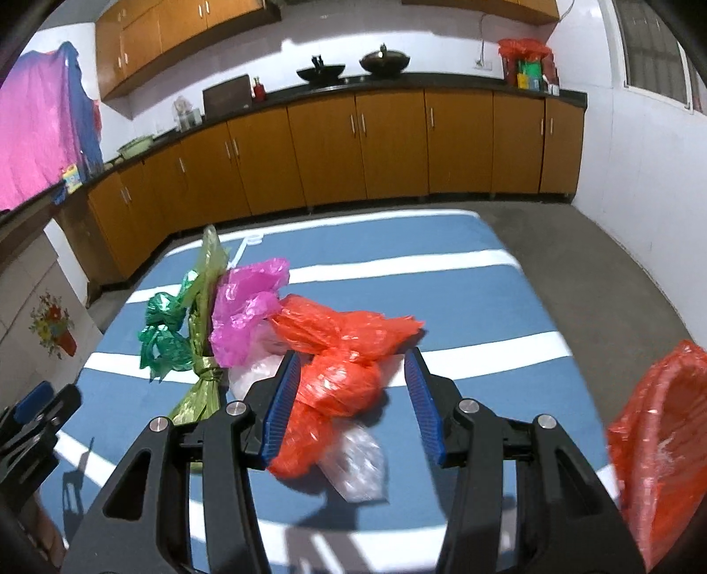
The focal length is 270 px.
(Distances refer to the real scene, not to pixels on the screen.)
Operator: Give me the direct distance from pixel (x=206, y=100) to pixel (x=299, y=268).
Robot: approx 2186 mm
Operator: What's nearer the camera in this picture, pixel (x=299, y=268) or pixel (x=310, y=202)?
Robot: That's pixel (x=299, y=268).
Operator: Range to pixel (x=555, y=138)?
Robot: The depth is 1185 mm.
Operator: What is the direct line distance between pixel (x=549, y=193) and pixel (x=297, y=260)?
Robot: ~2049 mm
